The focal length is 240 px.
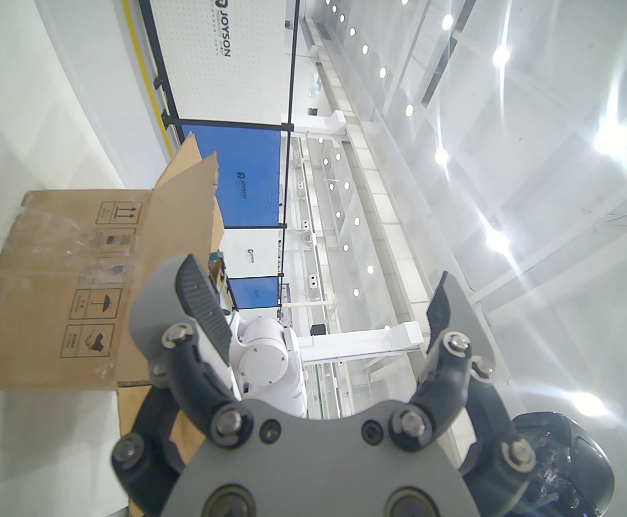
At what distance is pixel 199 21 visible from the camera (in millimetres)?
1652

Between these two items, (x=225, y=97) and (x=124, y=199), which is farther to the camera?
(x=225, y=97)

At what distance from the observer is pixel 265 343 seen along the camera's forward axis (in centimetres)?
36.6

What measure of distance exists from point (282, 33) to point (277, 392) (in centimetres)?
236.3

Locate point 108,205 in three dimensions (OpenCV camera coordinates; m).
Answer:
(-0.251, -0.065, 0.293)

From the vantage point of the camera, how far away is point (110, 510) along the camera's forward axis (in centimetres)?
39.9

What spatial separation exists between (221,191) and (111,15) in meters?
1.718

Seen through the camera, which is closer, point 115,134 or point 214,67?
point 115,134

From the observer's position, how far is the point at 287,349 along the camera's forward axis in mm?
390

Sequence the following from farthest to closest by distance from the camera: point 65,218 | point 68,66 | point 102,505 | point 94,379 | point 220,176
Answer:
point 220,176
point 68,66
point 102,505
point 65,218
point 94,379

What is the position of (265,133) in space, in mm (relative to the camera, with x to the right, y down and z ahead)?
(-466, -1230, 2386)

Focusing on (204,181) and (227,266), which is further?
(227,266)

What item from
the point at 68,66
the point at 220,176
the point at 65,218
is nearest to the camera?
the point at 65,218

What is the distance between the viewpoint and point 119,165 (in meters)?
1.526

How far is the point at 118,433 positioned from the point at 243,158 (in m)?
2.567

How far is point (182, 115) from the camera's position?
2164 millimetres

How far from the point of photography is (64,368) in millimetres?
201

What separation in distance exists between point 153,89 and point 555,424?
2864 millimetres

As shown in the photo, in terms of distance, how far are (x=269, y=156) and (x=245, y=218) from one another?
1008mm

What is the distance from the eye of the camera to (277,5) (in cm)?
162.2

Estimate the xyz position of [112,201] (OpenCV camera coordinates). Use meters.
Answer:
(-0.249, -0.070, 0.297)

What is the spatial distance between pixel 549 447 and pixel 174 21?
108.41 inches

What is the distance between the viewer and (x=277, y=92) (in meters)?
2.104
